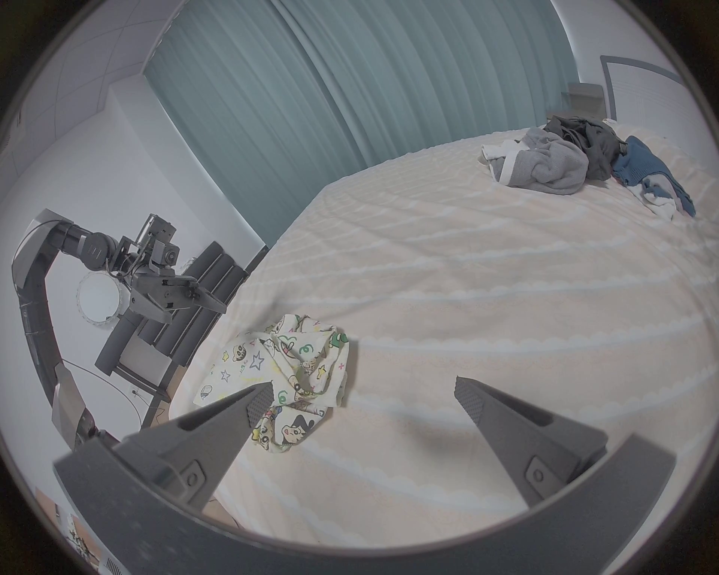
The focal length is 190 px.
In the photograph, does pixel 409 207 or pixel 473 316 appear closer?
pixel 473 316

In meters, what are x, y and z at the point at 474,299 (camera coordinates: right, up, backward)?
(0.151, -0.015, -0.231)

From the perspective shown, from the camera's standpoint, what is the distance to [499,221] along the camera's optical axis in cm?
29.4

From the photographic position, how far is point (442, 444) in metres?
0.142

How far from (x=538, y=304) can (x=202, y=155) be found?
2.695 m

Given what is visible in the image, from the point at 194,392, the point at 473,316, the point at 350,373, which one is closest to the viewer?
the point at 473,316

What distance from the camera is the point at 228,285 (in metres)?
1.807

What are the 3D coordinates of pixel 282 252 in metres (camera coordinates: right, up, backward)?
(-0.288, 0.130, -0.694)

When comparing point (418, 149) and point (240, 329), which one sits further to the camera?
point (418, 149)

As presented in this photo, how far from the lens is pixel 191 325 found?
142.9 cm

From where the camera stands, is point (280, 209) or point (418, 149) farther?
point (280, 209)

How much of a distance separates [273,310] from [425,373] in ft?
1.207

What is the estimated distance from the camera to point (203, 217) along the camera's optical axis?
162.6 cm

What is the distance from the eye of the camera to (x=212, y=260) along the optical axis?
1.710 meters

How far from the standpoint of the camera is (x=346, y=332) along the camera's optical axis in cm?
29.2

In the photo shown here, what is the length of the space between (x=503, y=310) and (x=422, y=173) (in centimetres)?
62.3

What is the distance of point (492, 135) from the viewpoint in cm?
68.9

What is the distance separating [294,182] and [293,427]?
192.2cm

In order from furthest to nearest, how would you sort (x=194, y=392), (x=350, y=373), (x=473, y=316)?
1. (x=194, y=392)
2. (x=350, y=373)
3. (x=473, y=316)

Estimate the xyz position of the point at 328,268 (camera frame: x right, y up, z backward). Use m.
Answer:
(-0.072, 0.043, -0.444)

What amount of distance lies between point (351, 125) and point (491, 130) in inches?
37.66

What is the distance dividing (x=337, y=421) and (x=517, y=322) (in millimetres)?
240

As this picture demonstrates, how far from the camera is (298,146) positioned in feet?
4.418
